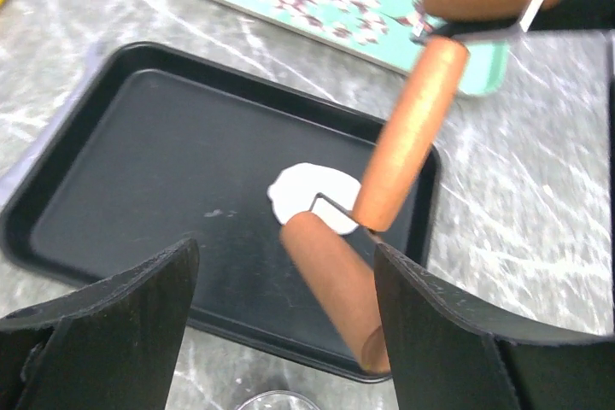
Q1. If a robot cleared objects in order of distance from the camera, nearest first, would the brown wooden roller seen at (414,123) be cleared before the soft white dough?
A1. Yes.

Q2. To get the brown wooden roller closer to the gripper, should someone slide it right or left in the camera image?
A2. Left.

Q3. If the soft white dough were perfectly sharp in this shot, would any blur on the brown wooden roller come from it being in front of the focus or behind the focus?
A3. In front of the focus.

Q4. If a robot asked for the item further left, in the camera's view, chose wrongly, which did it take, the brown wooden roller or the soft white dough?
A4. The brown wooden roller.

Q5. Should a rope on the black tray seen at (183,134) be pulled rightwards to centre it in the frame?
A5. Yes.

